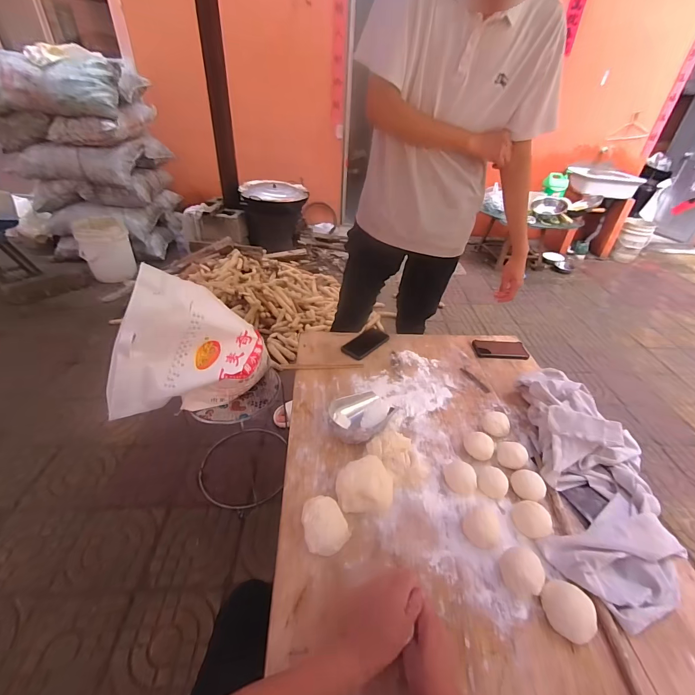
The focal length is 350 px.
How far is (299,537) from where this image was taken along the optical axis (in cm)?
62.9

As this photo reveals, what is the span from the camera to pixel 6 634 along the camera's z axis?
100.0 centimetres

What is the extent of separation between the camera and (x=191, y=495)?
4.266 feet

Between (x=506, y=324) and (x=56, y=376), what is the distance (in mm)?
2649

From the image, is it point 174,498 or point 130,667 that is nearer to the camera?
point 130,667

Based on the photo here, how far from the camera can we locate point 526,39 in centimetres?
79.4

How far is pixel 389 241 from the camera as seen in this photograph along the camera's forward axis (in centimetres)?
111.0

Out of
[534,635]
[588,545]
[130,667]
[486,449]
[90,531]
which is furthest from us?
[90,531]

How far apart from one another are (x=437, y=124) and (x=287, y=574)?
1.04 m

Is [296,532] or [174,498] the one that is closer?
[296,532]

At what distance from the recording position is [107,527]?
122.1cm

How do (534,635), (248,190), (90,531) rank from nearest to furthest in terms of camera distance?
(534,635) < (90,531) < (248,190)

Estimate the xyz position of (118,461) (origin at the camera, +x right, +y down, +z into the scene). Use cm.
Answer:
(-88.8, 44.5, 142.1)

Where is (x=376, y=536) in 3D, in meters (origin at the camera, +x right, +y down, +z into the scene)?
(0.055, 0.339, 0.627)

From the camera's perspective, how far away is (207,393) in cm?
102.7

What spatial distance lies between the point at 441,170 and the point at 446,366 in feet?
1.91

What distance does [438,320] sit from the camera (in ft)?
7.93

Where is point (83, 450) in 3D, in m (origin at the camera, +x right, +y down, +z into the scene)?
(-1.038, 0.409, 1.450)

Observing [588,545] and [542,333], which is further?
[542,333]

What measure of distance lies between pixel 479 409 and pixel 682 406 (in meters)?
1.76

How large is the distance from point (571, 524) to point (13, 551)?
1588 millimetres

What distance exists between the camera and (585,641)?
1.658ft

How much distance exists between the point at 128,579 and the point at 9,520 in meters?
0.51
